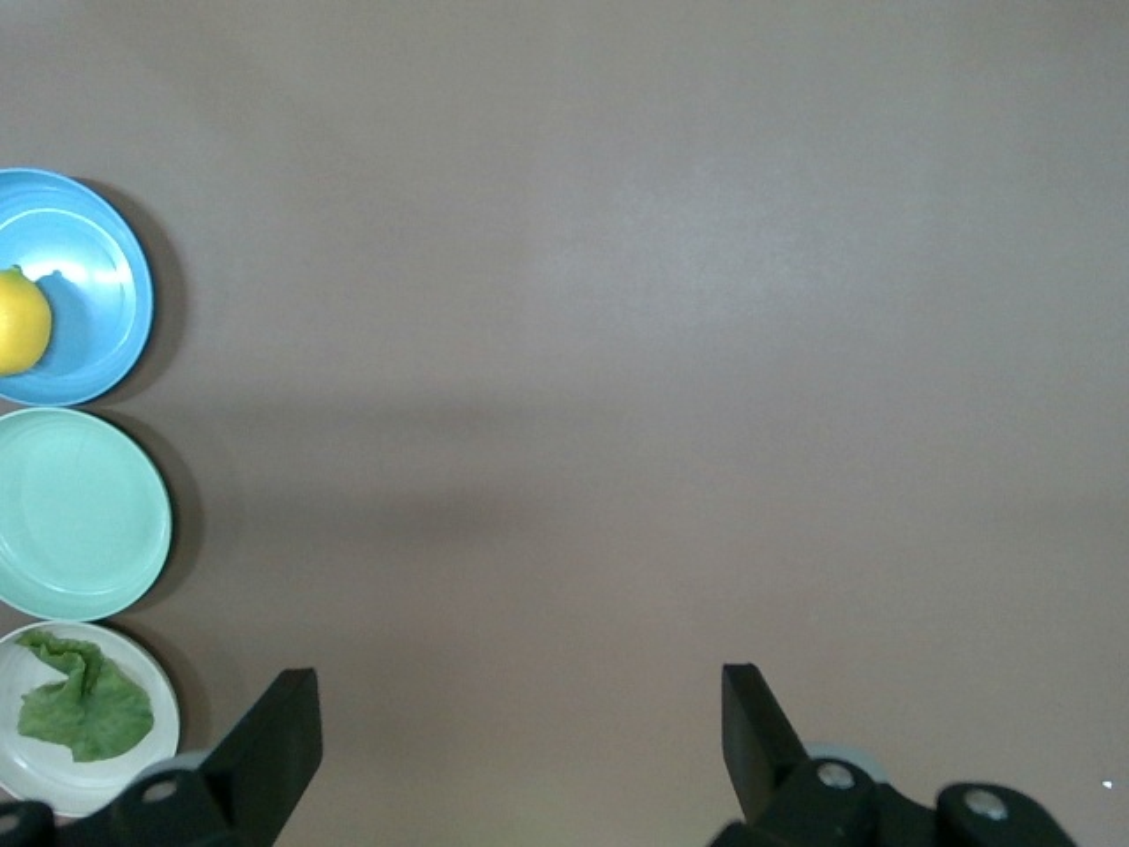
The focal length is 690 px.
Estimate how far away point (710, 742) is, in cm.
64.8
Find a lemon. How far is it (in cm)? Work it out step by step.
Position in the image: (25, 313)
Opposite edges: (26, 279), (26, 369)
Size in pixels = 369 − 279 = 90 px
Actual size ≈ 7.5 cm
Depth = focal length × actual size ÷ size in pixels = 690 × 7.5 ÷ 90 = 57.5 cm
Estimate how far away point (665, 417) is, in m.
0.602
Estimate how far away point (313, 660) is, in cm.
64.8
